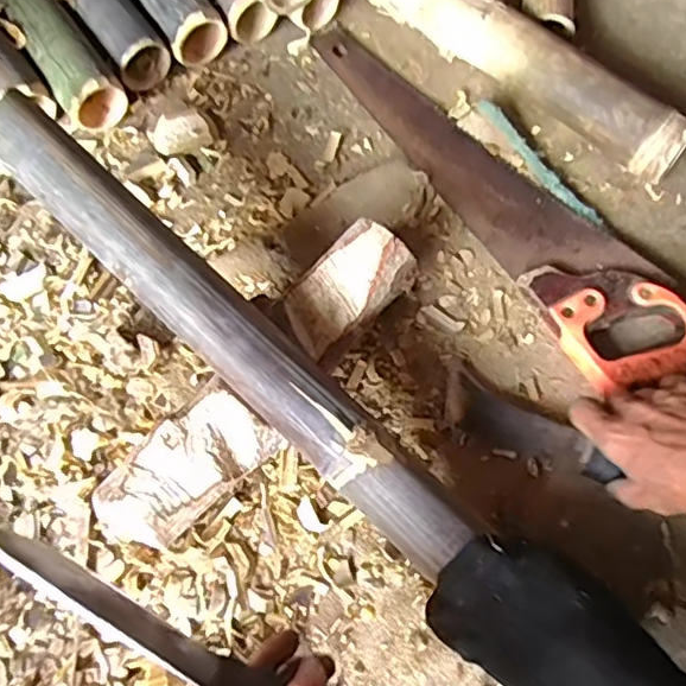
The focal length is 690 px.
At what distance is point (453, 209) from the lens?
686 millimetres

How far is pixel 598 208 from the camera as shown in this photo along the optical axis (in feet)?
2.282

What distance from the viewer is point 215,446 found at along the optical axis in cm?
55.4

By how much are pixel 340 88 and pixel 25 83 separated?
313 millimetres

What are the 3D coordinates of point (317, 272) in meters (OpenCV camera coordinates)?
(-0.022, -0.061, 0.600)

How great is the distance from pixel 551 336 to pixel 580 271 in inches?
2.77

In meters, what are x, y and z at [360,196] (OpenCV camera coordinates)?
(0.017, -0.145, 0.690)

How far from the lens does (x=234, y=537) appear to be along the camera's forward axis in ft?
1.876

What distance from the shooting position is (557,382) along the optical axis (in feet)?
2.053

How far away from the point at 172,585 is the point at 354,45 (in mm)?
579

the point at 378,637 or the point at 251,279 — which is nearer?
the point at 378,637

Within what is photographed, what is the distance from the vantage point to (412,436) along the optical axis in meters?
0.611

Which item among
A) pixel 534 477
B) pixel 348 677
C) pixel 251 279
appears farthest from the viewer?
pixel 251 279

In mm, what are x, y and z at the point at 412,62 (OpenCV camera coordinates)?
(75, -304, 760)

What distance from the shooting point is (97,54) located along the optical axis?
0.698 metres

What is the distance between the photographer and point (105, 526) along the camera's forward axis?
55.0cm

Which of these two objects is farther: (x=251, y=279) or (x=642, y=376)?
(x=251, y=279)

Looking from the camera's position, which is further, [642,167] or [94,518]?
[642,167]

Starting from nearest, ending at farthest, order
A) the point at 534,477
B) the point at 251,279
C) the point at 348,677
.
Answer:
the point at 348,677
the point at 534,477
the point at 251,279

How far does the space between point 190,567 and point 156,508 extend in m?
0.065

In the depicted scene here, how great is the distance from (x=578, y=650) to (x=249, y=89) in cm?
61.1

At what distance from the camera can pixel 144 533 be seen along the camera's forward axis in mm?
540

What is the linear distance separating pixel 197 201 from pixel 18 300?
0.642 feet
